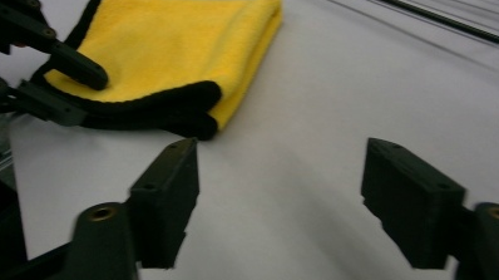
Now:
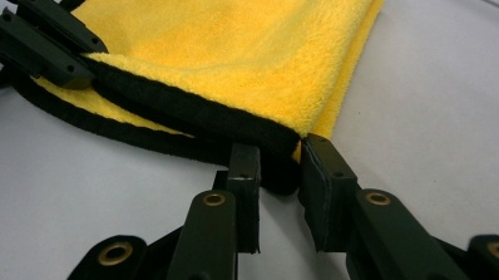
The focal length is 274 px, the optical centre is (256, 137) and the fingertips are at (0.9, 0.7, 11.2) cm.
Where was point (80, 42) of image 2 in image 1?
[90, 70]
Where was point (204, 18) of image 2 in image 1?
[164, 46]
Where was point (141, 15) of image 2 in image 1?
[121, 50]
